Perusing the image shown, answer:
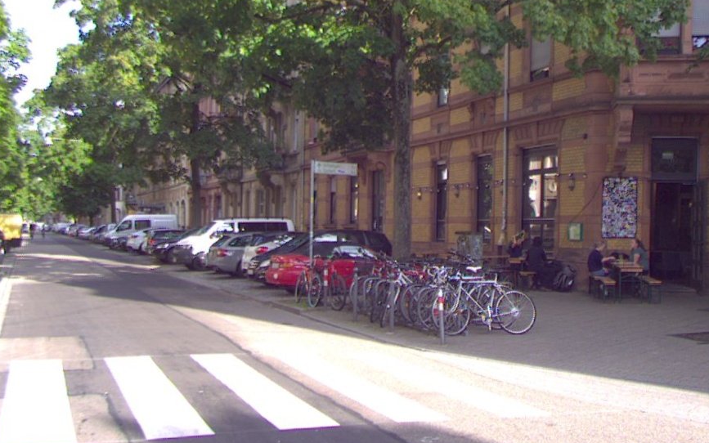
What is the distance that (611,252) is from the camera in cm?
1905

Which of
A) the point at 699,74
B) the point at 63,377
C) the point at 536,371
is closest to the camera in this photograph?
the point at 63,377

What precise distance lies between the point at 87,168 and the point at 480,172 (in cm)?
5125

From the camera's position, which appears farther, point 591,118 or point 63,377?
point 591,118

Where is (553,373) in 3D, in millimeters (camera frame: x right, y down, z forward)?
(2234, 1647, 9024)

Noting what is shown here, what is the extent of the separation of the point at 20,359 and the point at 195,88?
26.4m

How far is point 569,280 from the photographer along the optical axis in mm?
19633

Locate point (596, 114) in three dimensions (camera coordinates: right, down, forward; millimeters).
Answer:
(5845, -2498, 19457)

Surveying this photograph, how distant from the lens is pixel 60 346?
34.0 feet

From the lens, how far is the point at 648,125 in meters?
19.1

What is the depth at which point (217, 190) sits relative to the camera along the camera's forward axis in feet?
190

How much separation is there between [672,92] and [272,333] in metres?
11.1

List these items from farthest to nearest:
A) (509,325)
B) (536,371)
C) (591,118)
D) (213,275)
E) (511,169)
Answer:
1. (213,275)
2. (511,169)
3. (591,118)
4. (509,325)
5. (536,371)

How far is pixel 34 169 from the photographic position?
245 feet

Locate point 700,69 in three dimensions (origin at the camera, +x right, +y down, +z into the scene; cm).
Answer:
(770, -324, 1793)

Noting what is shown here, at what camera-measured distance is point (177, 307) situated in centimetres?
1569

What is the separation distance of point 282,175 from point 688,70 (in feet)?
88.4

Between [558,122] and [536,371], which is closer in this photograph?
[536,371]

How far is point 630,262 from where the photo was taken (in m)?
17.1

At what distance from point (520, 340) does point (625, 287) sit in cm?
863

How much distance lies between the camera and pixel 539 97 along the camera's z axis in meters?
21.5

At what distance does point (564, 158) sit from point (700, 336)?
947cm

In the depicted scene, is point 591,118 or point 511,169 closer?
point 591,118
